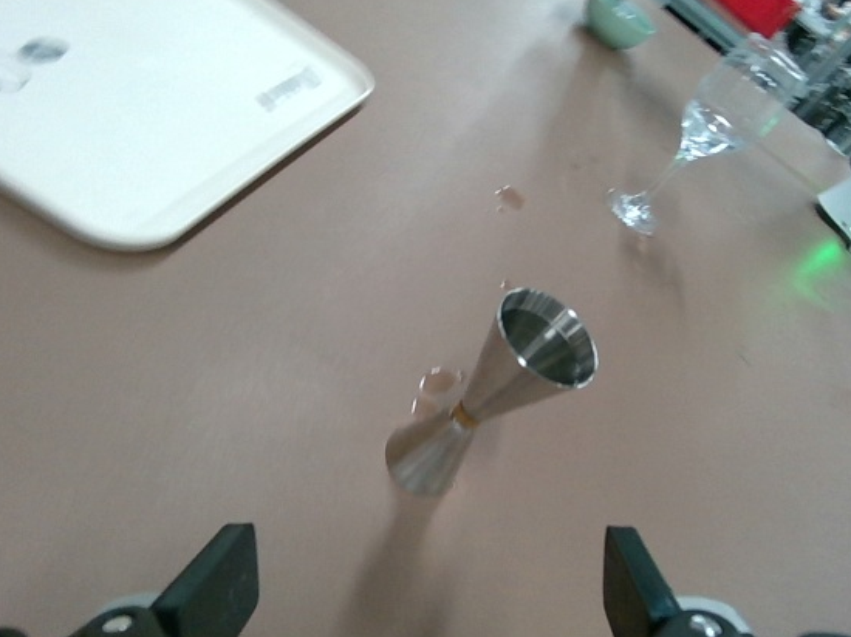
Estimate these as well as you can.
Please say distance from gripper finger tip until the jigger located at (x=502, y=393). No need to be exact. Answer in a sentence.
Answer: It's 4 inches.
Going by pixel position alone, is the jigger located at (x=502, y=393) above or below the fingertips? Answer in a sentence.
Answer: In the image, the jigger located at (x=502, y=393) is above the fingertips.
